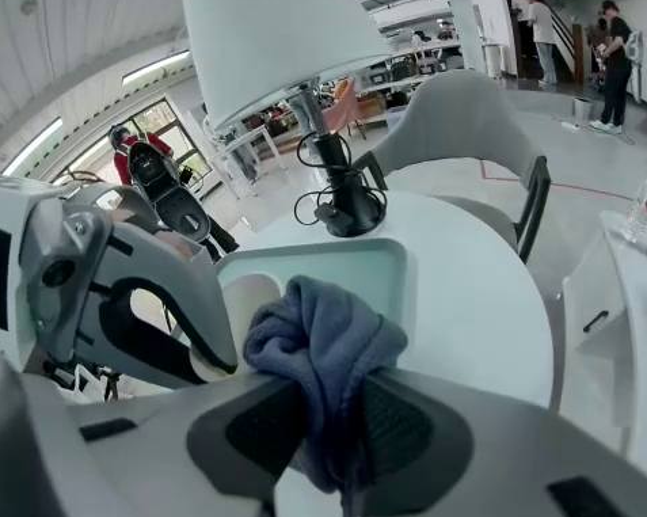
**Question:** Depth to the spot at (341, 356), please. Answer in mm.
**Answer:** 92 millimetres

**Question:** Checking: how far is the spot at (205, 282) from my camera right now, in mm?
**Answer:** 116 millimetres

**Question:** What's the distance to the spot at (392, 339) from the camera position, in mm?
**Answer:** 100 millimetres

